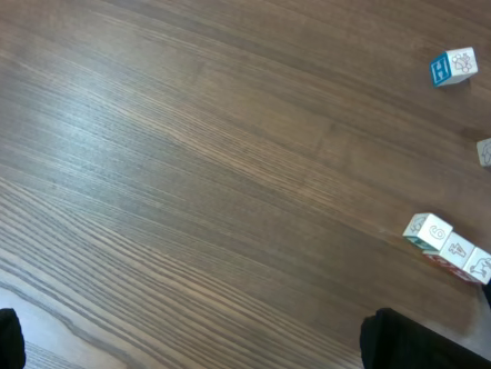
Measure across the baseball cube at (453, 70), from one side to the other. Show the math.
Actual size: about 3.7 cm
Edge pixels: (450, 50), (456, 83)
Apparent size = sqrt((456 - 450)^2 + (83 - 50)^2) = 34 px
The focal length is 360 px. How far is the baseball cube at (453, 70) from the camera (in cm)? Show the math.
Depth = focal length * actual size / apparent size = 360 * 3.7 / 34 = 39.2 cm
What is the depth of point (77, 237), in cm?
40.8
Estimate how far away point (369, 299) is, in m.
0.406
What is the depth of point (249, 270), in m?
0.408
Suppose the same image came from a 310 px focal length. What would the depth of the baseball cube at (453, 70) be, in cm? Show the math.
Depth = focal length * actual size / apparent size = 310 * 3.7 / 34 = 33.7 cm
